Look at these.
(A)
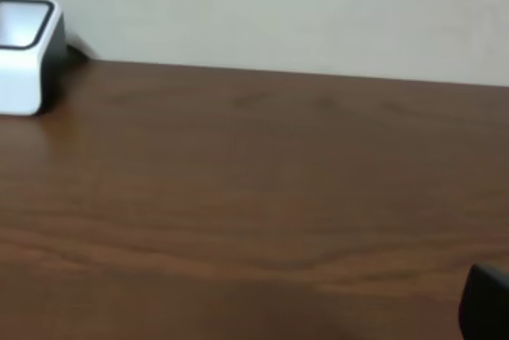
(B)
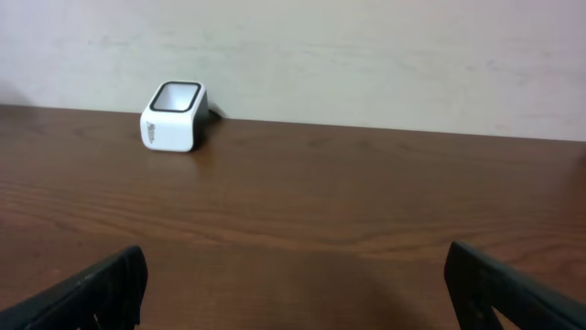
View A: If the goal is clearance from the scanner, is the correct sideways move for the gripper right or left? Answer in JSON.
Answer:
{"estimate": "right"}
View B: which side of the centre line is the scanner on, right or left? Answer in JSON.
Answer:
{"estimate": "left"}
